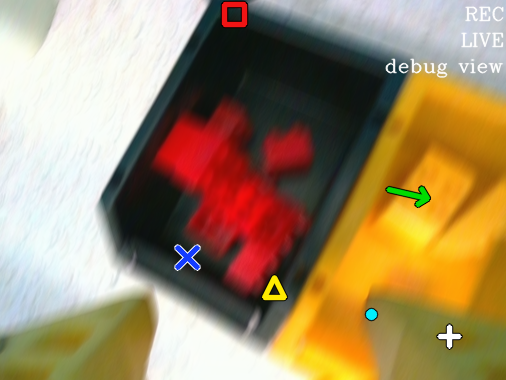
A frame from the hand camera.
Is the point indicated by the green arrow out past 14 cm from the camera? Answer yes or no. Yes.
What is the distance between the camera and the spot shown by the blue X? 23 cm.
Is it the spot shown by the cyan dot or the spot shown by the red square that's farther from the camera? The spot shown by the red square.
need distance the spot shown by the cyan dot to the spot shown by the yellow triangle 12 cm.
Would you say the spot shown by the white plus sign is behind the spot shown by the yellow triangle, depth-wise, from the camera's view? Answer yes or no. No.
